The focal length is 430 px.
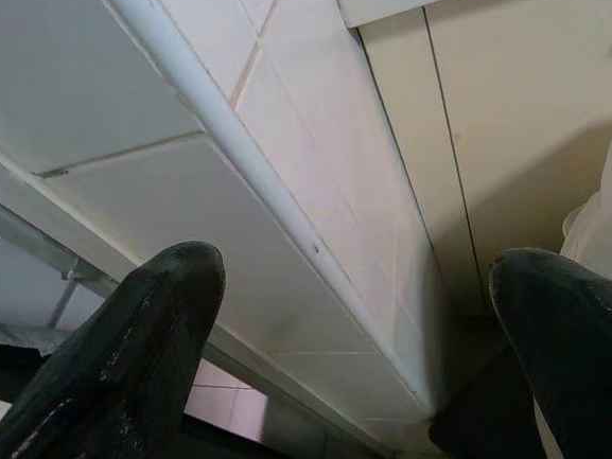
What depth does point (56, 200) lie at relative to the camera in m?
0.277

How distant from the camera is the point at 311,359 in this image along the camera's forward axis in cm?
46.6

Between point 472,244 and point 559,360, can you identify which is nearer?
point 559,360

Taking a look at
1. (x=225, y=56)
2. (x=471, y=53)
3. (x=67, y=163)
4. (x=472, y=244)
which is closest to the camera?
(x=225, y=56)

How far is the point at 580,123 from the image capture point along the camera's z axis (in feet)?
1.446

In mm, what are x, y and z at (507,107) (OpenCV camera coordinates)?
(215, -130, 443)

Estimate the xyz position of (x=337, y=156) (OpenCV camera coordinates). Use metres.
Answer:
(0.025, -0.057, 0.332)

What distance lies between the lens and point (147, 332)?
0.066 metres

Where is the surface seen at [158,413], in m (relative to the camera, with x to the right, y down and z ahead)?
(-0.024, 0.030, 0.070)

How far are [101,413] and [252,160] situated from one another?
0.580ft

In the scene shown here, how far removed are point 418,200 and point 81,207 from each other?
1.420 feet

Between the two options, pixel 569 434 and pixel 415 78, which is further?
pixel 415 78

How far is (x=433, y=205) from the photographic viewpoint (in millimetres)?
593

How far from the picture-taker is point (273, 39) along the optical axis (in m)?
0.252

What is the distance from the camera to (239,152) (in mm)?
216

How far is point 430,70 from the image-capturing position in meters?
0.426

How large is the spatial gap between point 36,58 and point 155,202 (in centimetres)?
10.0

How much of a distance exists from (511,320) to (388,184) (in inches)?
15.06

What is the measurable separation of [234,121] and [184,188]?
0.056 metres

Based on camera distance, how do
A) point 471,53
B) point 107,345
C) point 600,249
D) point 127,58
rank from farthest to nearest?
point 471,53 > point 600,249 > point 127,58 > point 107,345

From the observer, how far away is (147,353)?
65 mm

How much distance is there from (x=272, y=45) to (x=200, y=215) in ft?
0.363
